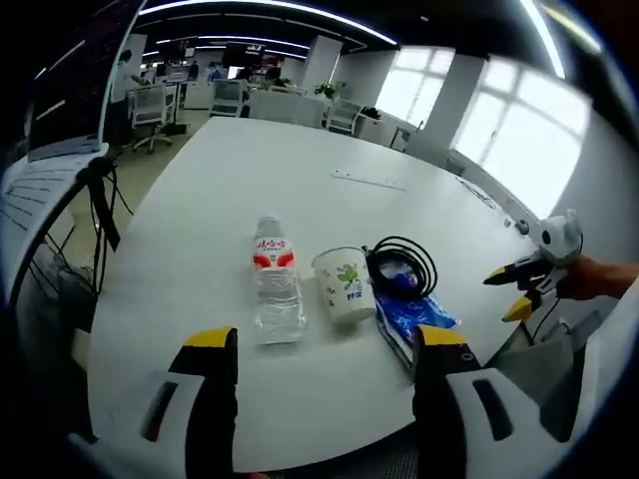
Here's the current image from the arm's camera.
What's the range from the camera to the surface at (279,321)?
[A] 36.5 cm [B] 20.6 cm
[B] 20.6 cm

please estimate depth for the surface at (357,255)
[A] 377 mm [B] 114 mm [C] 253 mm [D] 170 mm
[C] 253 mm

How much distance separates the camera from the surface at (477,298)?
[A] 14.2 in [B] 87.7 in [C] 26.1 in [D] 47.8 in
[A] 14.2 in

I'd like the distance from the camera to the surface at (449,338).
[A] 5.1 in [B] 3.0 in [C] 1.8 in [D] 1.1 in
[B] 3.0 in

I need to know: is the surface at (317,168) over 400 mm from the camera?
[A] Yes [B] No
[A] Yes

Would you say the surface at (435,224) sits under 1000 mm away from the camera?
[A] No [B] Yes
[B] Yes

